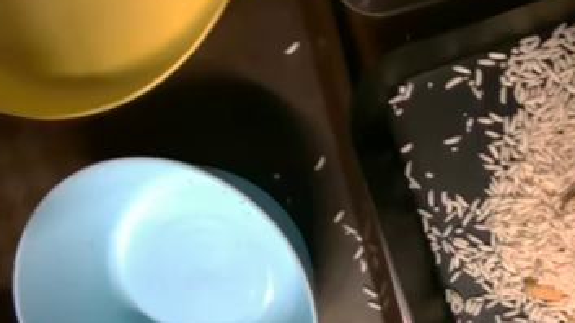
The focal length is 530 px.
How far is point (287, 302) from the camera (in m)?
0.235
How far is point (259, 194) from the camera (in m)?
0.217
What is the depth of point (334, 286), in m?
0.232
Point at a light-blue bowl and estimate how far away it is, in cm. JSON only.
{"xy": [163, 273], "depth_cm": 24.2}
